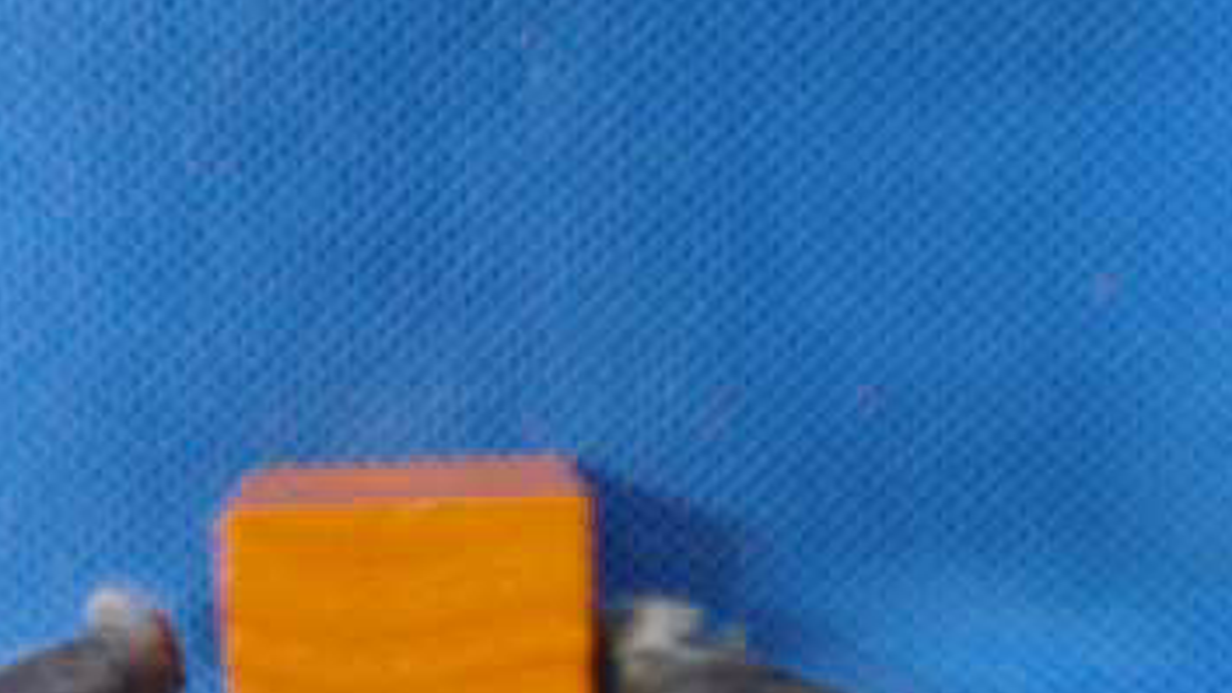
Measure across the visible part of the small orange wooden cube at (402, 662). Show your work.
Actual size ~ 2.7 cm
Opposite edges: (224, 672), (598, 652)
Size in the image = sqrt((598 - 224)**2 + (672 - 652)**2) = 375 px
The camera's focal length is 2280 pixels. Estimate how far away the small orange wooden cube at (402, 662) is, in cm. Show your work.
Distance = focal length * actual size / size in the image = 2280 * 2.7 / 375 = 16.4 cm
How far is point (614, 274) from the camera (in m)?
0.17
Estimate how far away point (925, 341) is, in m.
0.17
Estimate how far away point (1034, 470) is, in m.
0.18
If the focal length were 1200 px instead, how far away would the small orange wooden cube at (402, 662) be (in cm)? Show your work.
Distance = focal length * actual size / size in the image = 1200 * 2.7 / 375 = 8.6 cm
